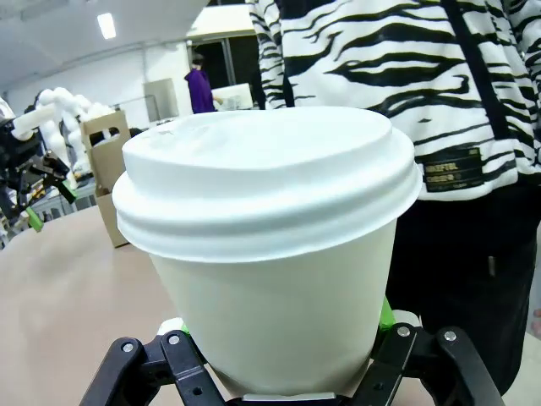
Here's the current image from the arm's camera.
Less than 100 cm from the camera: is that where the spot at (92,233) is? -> Yes.
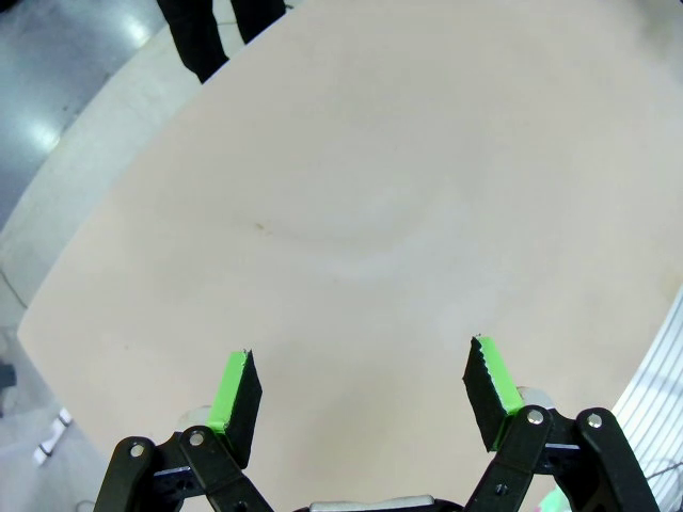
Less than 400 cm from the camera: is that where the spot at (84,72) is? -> Yes.
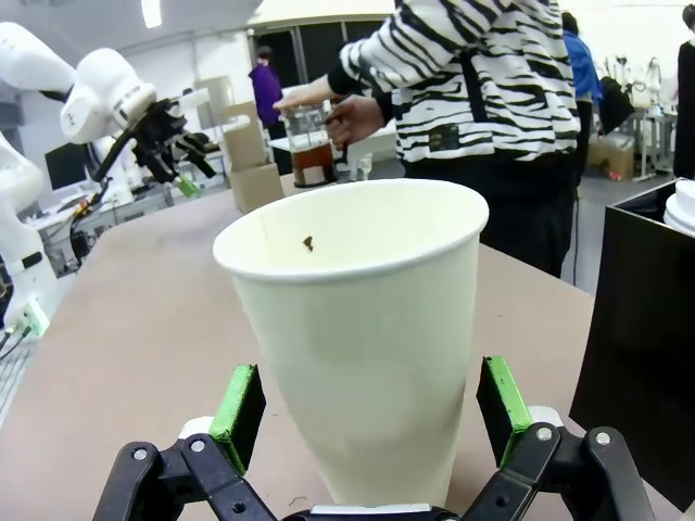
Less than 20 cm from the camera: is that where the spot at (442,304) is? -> Yes.
